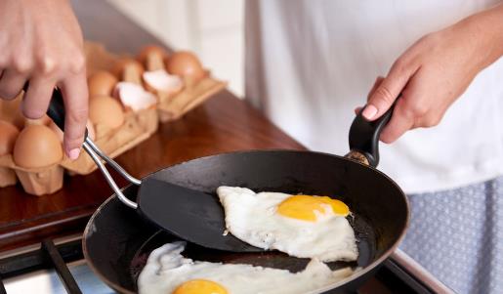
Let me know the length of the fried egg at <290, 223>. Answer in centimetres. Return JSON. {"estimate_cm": 11.3}
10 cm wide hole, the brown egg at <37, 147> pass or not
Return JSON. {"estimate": true}
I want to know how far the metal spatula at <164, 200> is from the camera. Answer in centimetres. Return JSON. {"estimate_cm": 82.0}
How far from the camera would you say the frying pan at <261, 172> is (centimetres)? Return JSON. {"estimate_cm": 87.4}
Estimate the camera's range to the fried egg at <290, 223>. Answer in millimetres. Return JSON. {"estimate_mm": 810}
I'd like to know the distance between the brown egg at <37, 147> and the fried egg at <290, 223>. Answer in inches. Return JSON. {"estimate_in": 9.5}
